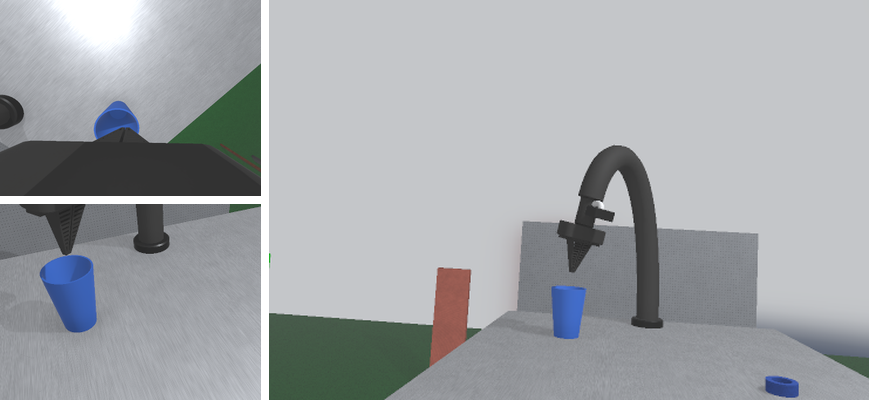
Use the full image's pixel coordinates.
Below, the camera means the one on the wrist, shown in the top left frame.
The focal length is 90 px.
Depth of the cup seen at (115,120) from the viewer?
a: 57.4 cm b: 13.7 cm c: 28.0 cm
c: 28.0 cm
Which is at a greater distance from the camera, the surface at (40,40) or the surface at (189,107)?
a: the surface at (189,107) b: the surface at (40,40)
a: the surface at (189,107)
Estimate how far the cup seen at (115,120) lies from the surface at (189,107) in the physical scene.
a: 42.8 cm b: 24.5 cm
b: 24.5 cm
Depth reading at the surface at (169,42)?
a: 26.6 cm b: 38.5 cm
a: 26.6 cm
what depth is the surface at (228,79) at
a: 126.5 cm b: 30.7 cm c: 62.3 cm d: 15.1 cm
b: 30.7 cm
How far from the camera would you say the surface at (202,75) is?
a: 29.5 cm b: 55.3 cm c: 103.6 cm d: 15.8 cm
a: 29.5 cm
